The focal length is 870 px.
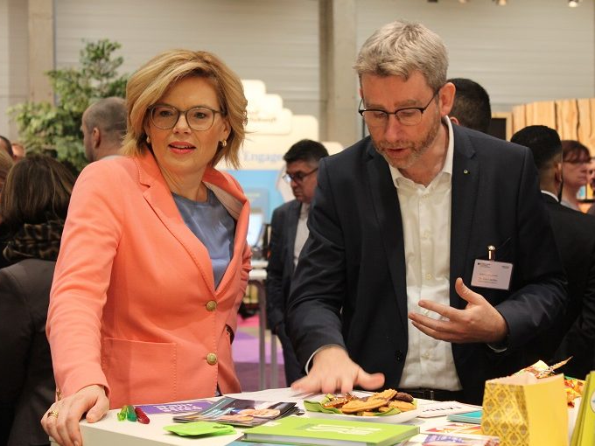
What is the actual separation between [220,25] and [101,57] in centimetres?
336

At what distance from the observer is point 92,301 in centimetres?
200

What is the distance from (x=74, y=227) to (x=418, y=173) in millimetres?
931

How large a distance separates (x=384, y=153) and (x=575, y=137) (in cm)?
980

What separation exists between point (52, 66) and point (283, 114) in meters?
3.71

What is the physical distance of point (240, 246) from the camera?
2.43 metres

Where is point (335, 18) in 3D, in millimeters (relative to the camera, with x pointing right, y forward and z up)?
(593, 13593, 3182)

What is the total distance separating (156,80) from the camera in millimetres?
2287

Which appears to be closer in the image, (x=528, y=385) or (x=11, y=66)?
(x=528, y=385)

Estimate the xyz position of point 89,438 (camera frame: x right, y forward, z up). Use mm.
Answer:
(-411, 1738, -427)

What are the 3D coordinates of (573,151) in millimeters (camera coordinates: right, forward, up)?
(1752, 5511, 453)

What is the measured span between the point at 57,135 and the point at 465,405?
894cm

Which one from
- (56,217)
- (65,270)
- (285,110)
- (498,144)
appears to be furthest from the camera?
(285,110)

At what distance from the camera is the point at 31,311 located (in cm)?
288

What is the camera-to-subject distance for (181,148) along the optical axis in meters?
2.33

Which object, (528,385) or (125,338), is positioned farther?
(125,338)

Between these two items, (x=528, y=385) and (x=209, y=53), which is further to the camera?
(x=209, y=53)

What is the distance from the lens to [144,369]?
85.7 inches

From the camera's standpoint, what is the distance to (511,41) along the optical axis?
14.5 metres

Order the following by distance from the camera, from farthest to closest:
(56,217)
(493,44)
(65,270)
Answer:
(493,44)
(56,217)
(65,270)

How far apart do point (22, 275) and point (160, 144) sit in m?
0.86

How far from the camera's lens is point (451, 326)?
2046mm

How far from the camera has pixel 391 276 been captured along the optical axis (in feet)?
7.66
